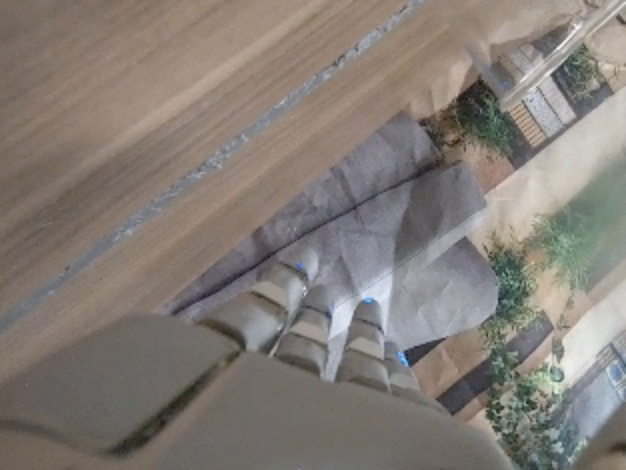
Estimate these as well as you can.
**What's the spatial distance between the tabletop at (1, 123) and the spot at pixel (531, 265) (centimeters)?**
53.4 cm

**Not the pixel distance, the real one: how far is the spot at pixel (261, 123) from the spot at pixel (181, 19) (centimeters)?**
12.3 cm

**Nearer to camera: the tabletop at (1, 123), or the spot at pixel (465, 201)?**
the tabletop at (1, 123)

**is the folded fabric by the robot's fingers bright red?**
no, it's grey

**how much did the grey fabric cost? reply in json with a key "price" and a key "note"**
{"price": null, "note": "can't tell the price from a photo"}

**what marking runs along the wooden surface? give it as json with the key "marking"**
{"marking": "a speckled grey stripe"}

